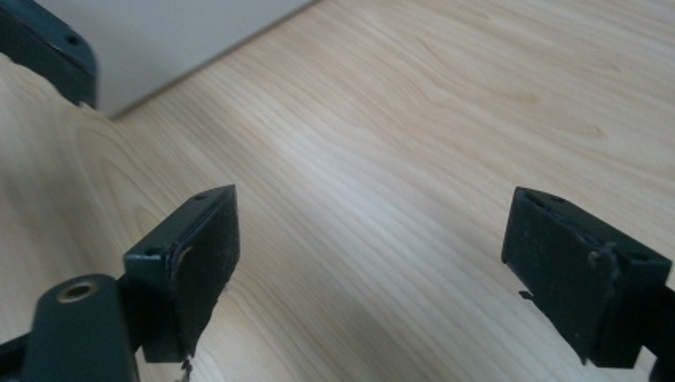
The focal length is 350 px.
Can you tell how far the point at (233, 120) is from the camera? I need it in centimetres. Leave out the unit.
22.9
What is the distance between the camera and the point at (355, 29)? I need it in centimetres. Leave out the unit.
27.5
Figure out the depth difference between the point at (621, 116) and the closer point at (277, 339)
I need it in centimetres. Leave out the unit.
5.6
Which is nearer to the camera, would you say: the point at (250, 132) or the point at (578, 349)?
point at (578, 349)
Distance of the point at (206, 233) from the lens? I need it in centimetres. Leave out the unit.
7.6
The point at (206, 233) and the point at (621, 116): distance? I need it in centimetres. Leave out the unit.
24.9
